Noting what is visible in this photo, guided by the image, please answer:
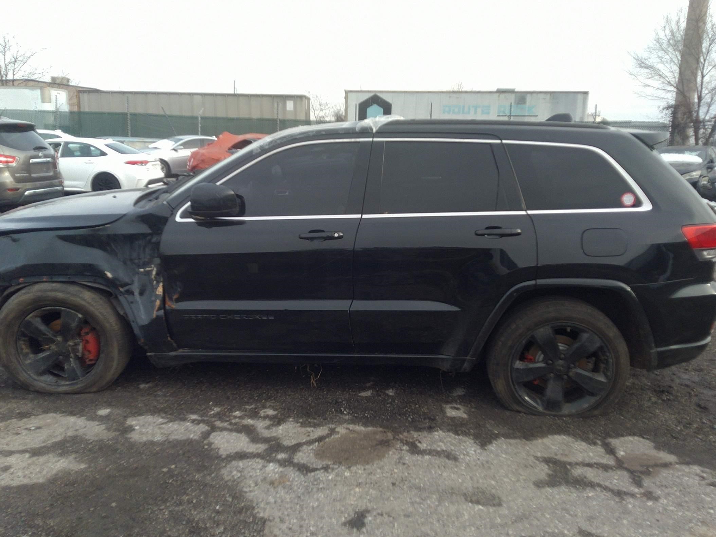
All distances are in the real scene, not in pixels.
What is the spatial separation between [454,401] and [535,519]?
1187mm

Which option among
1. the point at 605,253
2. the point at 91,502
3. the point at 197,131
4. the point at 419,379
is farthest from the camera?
the point at 197,131

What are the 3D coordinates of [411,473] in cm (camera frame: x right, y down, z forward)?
(27, 104, 292)

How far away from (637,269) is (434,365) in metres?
1.31

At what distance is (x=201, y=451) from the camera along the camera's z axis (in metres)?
3.07

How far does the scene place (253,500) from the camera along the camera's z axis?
2677 millimetres

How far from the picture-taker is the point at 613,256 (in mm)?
3335

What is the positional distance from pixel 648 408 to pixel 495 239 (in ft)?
5.17

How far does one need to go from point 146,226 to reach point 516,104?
71.5ft

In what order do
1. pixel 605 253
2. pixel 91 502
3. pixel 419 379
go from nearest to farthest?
pixel 91 502, pixel 605 253, pixel 419 379

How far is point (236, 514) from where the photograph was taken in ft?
8.45

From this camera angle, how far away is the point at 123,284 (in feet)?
11.6

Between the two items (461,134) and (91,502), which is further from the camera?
(461,134)

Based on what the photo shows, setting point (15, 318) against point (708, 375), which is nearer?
point (15, 318)

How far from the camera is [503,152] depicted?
11.5 feet

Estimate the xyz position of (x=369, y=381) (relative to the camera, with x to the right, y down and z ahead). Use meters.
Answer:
(0.08, 0.79, 3.99)

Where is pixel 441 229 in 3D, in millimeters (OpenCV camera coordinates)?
(491, -229, 3389)

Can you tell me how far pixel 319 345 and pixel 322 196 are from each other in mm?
912

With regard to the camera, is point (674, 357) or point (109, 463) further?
point (674, 357)

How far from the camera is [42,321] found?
3.65 metres

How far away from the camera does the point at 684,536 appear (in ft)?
8.21

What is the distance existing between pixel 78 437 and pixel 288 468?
4.05ft

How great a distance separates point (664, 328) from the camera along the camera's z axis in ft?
11.2
